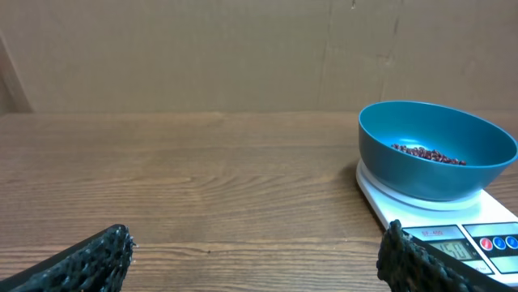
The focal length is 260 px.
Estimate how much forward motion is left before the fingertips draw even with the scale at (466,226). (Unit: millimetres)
146 mm
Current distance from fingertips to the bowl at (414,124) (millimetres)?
380 mm
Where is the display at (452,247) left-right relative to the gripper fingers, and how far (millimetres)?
196 mm to the right
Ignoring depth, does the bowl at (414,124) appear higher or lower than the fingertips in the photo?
higher
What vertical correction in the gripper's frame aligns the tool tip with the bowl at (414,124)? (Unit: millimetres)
69 mm down
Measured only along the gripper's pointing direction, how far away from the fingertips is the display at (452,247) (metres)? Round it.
0.12 m
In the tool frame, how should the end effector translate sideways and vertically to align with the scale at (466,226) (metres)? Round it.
0.23 m to the right, 0.13 m down
